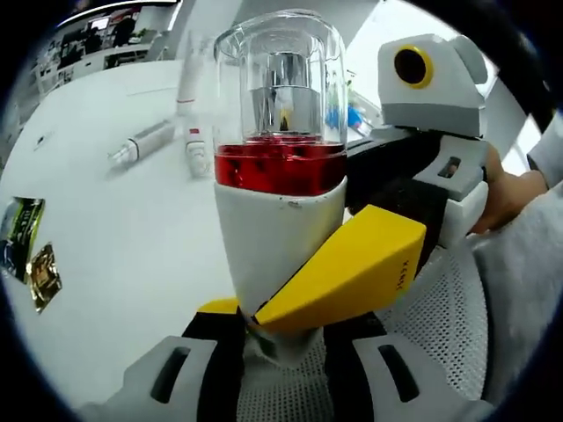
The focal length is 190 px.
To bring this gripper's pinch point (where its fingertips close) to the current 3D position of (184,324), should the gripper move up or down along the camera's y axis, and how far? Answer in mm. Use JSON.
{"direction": "down", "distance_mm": 44}

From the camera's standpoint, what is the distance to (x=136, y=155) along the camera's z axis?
183 millimetres

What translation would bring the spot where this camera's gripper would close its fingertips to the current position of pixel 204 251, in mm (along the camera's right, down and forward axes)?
(-77, -11, 46)

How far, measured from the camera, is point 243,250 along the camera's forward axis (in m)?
0.060

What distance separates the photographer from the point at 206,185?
223 mm

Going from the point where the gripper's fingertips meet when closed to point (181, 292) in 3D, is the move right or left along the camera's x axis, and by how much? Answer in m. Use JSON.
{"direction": "left", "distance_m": 0.088}

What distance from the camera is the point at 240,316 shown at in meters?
0.083

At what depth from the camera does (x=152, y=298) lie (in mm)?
118

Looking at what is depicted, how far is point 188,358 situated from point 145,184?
21.0cm

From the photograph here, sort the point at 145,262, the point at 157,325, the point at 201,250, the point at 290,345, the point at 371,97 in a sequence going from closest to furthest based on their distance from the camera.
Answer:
the point at 290,345 < the point at 157,325 < the point at 145,262 < the point at 201,250 < the point at 371,97

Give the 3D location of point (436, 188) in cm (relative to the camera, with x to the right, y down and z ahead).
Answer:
(4.9, -0.7, 4.5)

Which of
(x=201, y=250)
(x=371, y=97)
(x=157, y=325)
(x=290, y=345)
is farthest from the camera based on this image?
(x=371, y=97)

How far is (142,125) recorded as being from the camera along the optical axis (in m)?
0.240

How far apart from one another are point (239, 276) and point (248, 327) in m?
0.038

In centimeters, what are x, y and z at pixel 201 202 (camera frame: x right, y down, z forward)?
(-9.7, -1.0, 20.4)

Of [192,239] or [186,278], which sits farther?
[192,239]

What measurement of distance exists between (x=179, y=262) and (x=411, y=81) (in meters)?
0.226

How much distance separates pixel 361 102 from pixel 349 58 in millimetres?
657

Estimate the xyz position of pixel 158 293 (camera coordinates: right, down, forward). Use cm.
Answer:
(-11.0, 7.1, 12.4)

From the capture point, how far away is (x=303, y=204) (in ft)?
0.167

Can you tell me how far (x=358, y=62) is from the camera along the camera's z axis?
5.361 feet

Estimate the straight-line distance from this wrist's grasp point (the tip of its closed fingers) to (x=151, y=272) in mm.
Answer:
119

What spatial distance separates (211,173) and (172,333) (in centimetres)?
20.1

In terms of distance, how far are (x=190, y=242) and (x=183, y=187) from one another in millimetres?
76

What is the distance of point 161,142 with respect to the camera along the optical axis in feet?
0.729
